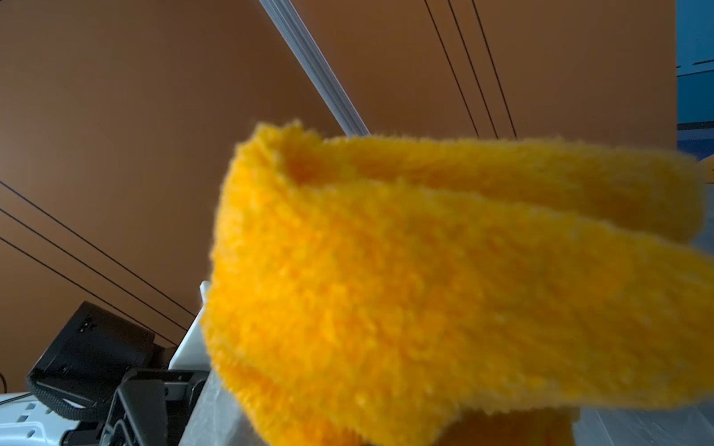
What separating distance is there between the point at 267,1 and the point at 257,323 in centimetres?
81.1

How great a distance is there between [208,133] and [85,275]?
0.370m

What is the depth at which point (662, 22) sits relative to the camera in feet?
1.232

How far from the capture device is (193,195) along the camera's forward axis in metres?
0.658

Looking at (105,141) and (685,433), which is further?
(105,141)

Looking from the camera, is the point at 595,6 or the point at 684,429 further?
the point at 595,6

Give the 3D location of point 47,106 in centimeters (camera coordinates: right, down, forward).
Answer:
(-55.2, -19.3, 50.0)

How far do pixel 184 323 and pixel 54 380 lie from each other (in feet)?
1.782

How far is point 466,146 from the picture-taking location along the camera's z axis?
69 millimetres

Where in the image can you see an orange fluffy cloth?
(426, 297)

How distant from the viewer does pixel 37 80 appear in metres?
0.488

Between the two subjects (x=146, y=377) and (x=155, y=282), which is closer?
(x=146, y=377)

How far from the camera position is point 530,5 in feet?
1.433

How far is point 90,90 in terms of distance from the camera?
532mm

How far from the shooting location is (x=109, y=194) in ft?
1.864

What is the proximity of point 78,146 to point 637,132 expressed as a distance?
0.926m

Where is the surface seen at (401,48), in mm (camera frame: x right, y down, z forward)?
(83, -316, 609)

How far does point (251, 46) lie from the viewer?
0.688 metres
